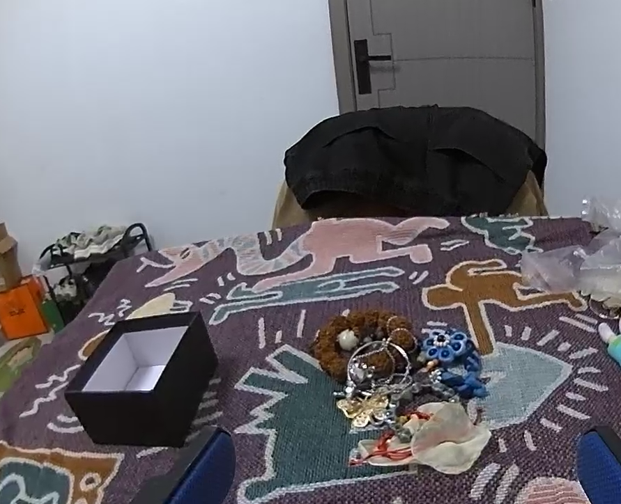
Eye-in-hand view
Query: What's the 3D distance point 155,156 to point 241,164?
(A) 21 cm
(B) 43 cm
(C) 11 cm
(D) 5 cm
Result: B
Query: What's the 3D distance point 221,301 to point 607,277?
(A) 180 cm
(B) 88 cm
(C) 21 cm
(D) 43 cm
Result: D
Query: What's the 3D distance point 148,230 to point 410,152?
(A) 162 cm
(B) 96 cm
Result: A
Query: Guess how far point 370,83 is from the lens.
(A) 103 cm
(B) 167 cm
(C) 272 cm
(D) 443 cm
Result: B
Query: Please report the distance between the lens and point 148,230.
(A) 94 cm
(B) 205 cm
Result: B
Query: Estimate the distance between the camera and point 155,156.
(A) 190 cm
(B) 122 cm
(C) 295 cm
(D) 457 cm
Result: A
